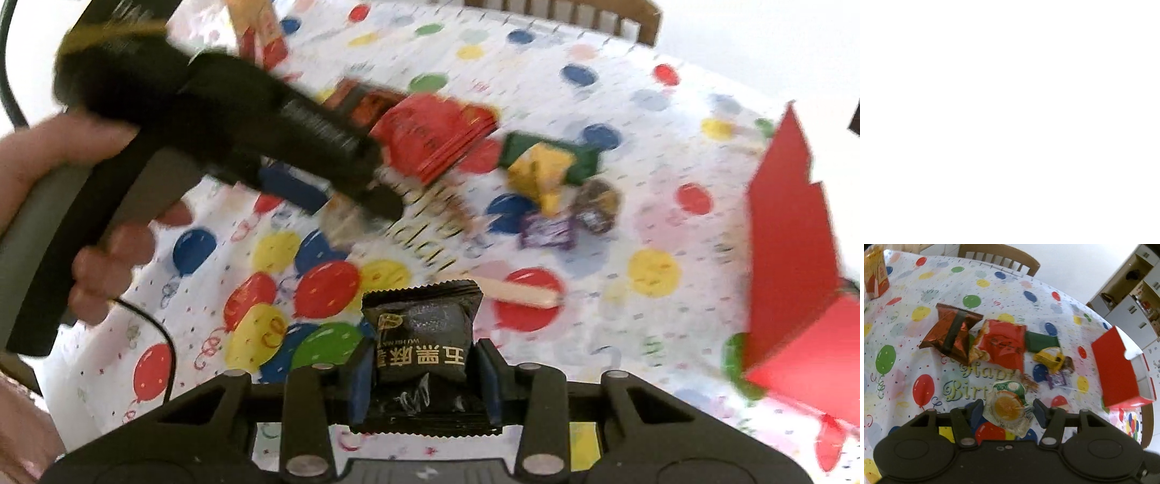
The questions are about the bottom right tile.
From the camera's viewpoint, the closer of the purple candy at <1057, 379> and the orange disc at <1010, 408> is the orange disc.
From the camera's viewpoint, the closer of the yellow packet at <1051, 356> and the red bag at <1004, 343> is the red bag.
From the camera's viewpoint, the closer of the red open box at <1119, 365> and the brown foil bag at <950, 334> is the brown foil bag.
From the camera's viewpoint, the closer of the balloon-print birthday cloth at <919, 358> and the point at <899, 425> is the point at <899, 425>.
